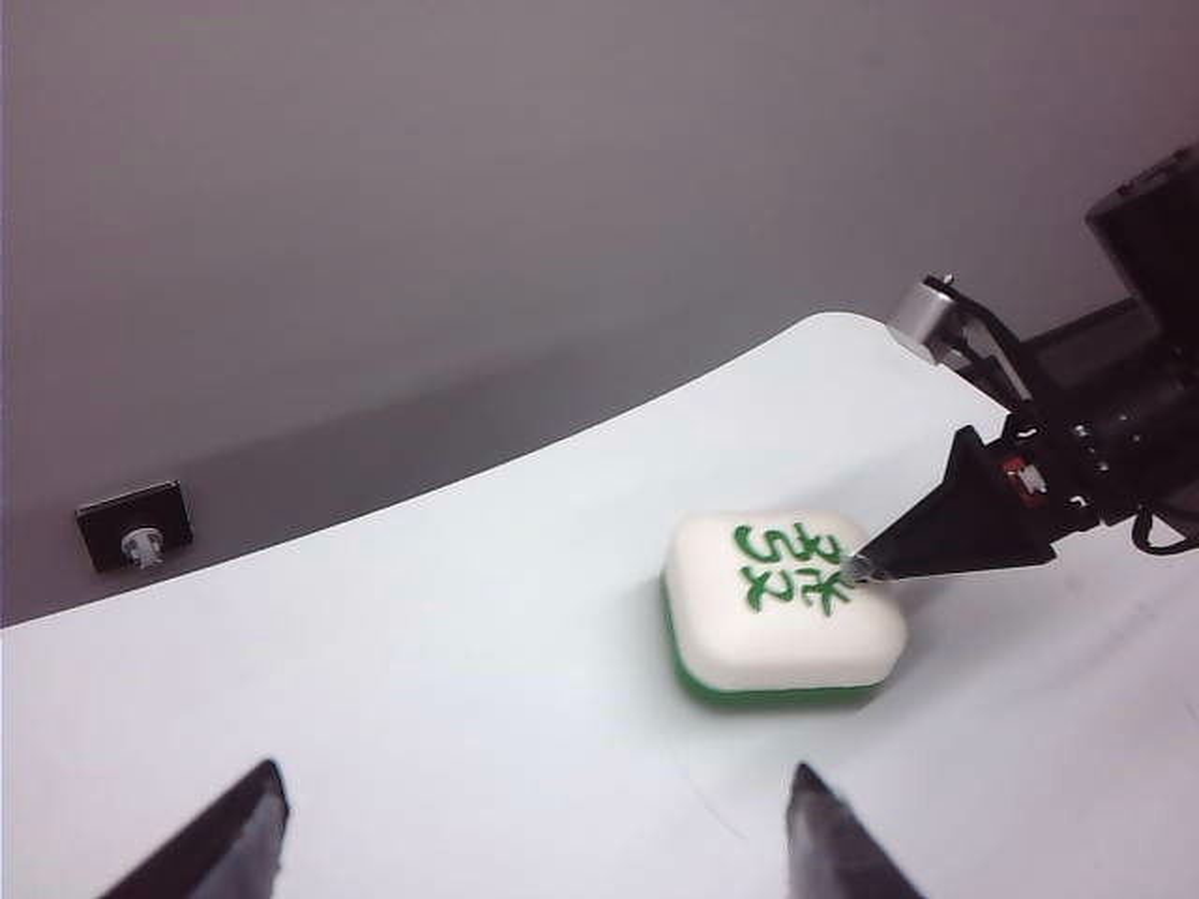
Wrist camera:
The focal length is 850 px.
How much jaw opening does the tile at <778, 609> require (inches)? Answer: roughly 3.8 inches
